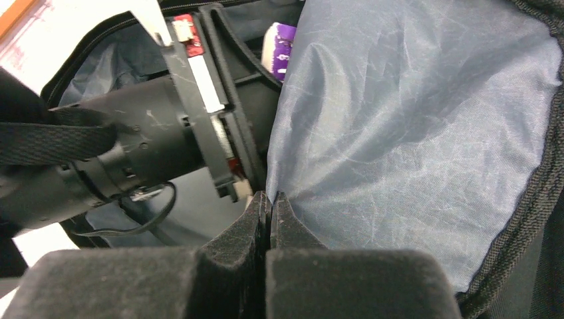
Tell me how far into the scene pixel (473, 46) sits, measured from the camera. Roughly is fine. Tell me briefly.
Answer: Approximately 19 cm.
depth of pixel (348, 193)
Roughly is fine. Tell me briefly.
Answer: Close to 17 cm.
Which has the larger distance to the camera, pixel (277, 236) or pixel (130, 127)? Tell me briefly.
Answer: Pixel (130, 127) is further.
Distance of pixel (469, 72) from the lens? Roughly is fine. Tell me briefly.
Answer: It's 19 cm away.
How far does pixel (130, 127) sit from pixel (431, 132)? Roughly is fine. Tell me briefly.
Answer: Somewhere around 17 cm.
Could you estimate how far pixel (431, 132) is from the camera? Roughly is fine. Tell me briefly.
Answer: Approximately 18 cm.
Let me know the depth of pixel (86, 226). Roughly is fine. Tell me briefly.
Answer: About 24 cm from the camera.
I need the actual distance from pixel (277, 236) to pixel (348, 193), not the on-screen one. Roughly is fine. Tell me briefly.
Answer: Just about 9 cm.
